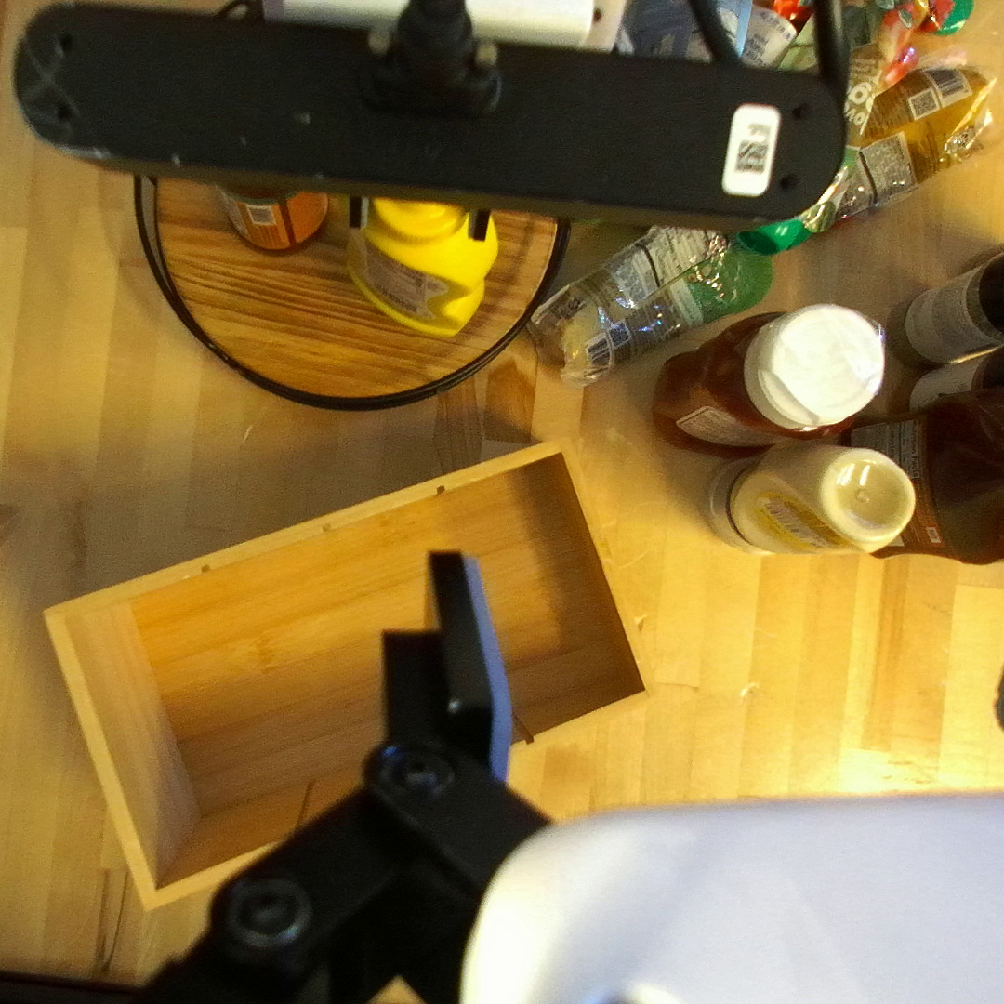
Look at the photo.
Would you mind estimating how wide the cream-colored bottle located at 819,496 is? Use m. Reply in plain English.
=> Side to side, the width of the cream-colored bottle located at 819,496 is about 0.055 meters.
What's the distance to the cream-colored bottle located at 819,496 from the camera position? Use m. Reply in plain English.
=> The cream-colored bottle located at 819,496 has a depth from the camera of 0.436 meters.
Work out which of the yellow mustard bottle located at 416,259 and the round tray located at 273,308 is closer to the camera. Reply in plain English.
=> Of the two, the yellow mustard bottle located at 416,259 and the round tray located at 273,308, the one nearest the camera is the yellow mustard bottle.
